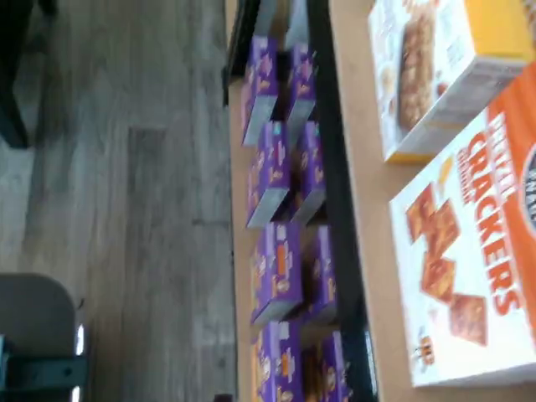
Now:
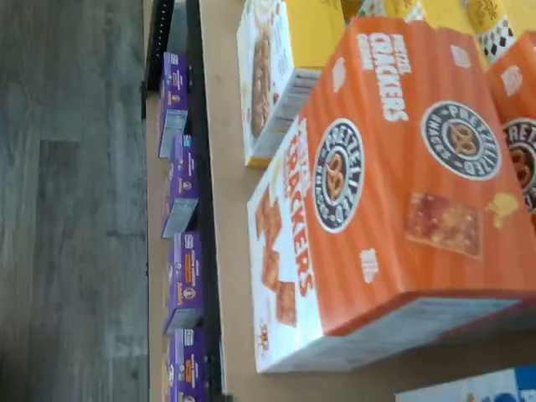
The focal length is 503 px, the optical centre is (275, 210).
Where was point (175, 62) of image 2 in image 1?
[264, 46]
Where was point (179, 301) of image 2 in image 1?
[273, 293]
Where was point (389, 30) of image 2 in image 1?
out of view
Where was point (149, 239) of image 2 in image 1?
[234, 228]
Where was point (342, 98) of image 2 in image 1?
out of view
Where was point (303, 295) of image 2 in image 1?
[501, 312]
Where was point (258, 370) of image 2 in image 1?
[414, 384]
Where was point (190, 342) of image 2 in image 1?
[286, 336]
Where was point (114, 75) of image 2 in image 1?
[196, 63]
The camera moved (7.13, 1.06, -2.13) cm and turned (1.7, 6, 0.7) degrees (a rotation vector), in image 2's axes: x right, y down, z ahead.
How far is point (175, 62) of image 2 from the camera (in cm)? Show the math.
Match in image 1: (264, 46)
Lens distortion: small
Without the rotation = (264, 46) rotated by (-1.7, -6, -0.7) degrees = (209, 62)
Parallax in x = 209 − 175 = 34 px
Pixels from centre = 209 − 275 = -66 px
Depth = (focal length × move right − pixels from centre × move ahead) ÷ parallax = (503 × 7.13 − (-66) × (-2.13)) ÷ 34 = (3586.39 − 140.58) ÷ 34 = 3445.81 ÷ 34 = 101.3 cm
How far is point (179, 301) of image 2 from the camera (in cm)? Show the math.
Match in image 1: (273, 293)
Lens distortion: small
Without the rotation = (273, 293) rotated by (-1.7, -6, -0.7) degrees = (221, 309)
Parallax in x = 221 − 179 = 42 px
Pixels from centre = 221 − 275 = -54 px
Depth = (focal length × move right − pixels from centre × move ahead) ÷ parallax = (503 × 7.13 − (-54) × (-2.13)) ÷ 42 = (3586.39 − 115.02) ÷ 42 = 3471.37 ÷ 42 = 82.7 cm
